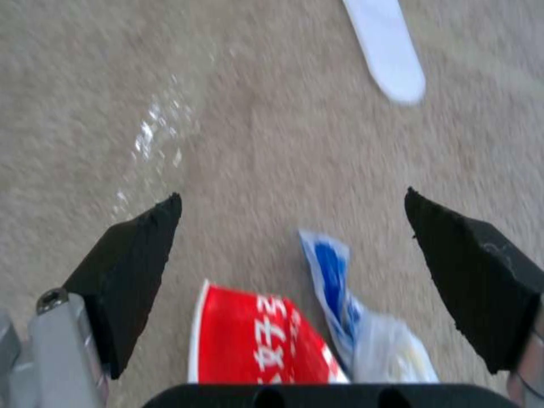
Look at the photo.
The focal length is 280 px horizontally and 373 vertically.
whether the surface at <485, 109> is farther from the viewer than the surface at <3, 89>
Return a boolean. True
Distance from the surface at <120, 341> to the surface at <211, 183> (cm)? 15.0 cm
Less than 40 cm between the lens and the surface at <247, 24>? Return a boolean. True
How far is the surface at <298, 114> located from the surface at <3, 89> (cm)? 23.2 cm
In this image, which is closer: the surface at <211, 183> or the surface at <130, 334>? The surface at <130, 334>
